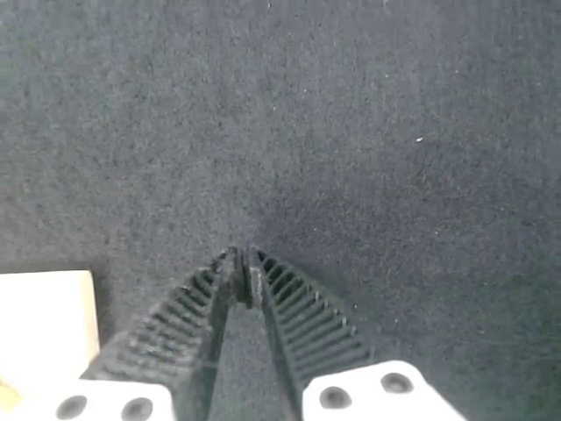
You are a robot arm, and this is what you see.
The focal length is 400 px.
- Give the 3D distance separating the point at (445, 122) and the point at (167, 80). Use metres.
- Around 0.096 m
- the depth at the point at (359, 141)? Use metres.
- Around 0.137 m
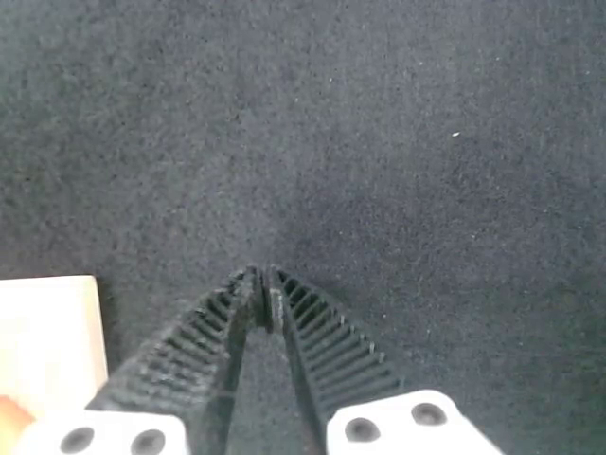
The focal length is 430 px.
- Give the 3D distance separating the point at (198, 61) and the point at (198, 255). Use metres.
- Around 0.061 m
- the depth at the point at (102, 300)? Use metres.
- Around 0.140 m
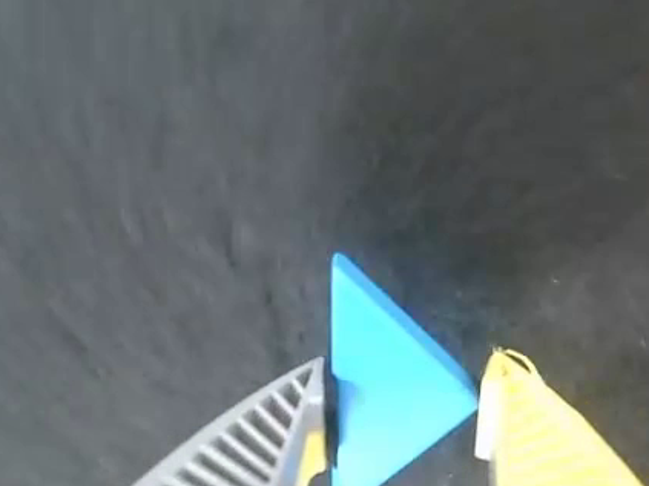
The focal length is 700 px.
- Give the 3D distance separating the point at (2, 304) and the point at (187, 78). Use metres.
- Around 0.066 m
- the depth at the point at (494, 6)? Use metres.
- Around 0.128 m
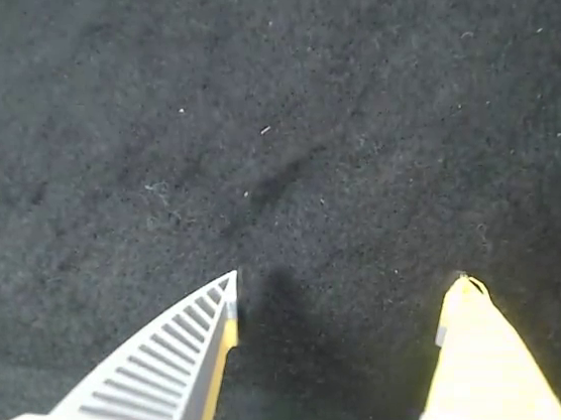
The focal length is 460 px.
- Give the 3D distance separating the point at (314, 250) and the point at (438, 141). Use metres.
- Around 0.045 m
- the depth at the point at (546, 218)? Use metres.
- Around 0.127 m
